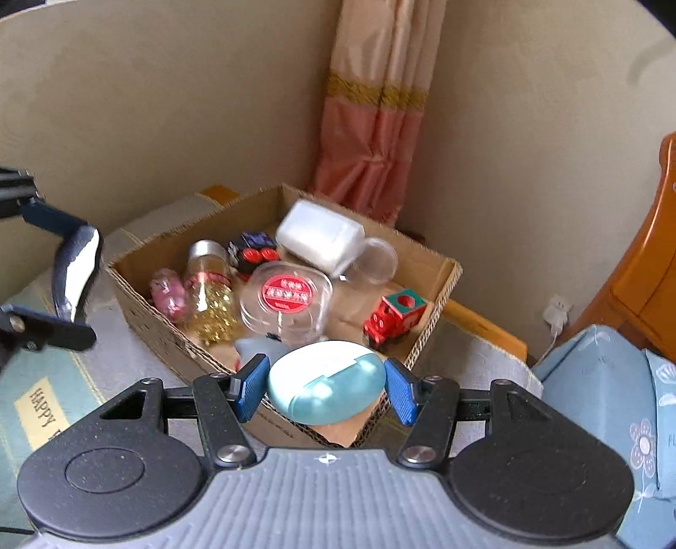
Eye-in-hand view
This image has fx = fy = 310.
the spot at (371,362) depth (from camera)	12.2 cm
straight-line distance the spot at (371,362) to the spot at (177,373)	20.2 cm
depth at the spot at (299,86)	61.9 cm
depth reading for the spot at (160,196)	49.4 cm
